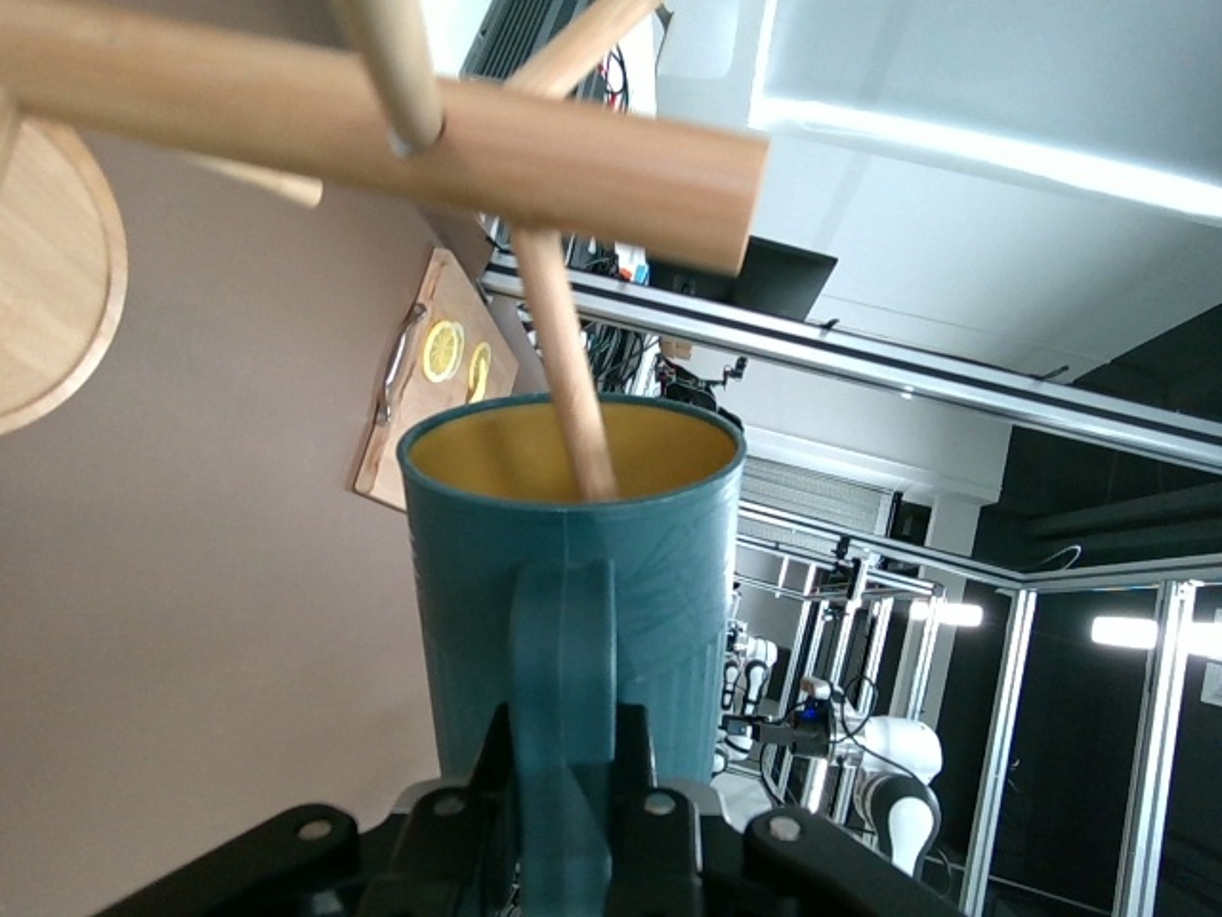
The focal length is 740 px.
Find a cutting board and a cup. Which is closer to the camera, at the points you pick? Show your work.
Cutting board: at (413, 392), depth ~ 68.5 cm
Cup: at (566, 610), depth ~ 12.7 cm
Comparison: 12.7 < 68.5
Closer: cup
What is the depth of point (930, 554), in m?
1.811
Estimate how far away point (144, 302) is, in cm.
37.2
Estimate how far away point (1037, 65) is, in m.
2.435
